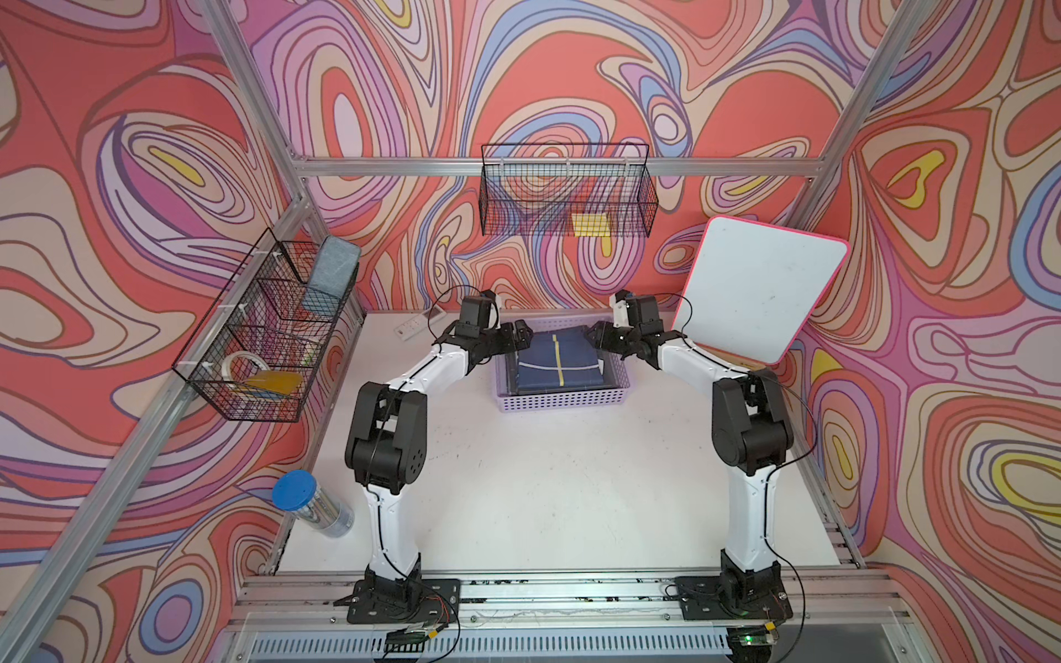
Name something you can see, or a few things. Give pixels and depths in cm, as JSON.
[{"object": "white remote control", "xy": [409, 329], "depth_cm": 116.3}, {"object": "grey blue sponge block", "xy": [336, 262], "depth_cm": 82.2}]
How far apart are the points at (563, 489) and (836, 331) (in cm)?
69.9
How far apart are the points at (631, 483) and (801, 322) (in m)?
0.544
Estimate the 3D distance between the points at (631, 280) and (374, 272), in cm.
74.2
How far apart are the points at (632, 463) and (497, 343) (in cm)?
41.2
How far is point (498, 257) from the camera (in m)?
1.123
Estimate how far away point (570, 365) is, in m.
1.029
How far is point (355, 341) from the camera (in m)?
1.211
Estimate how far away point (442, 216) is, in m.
1.028
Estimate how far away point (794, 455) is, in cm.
95.7
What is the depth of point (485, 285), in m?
1.196
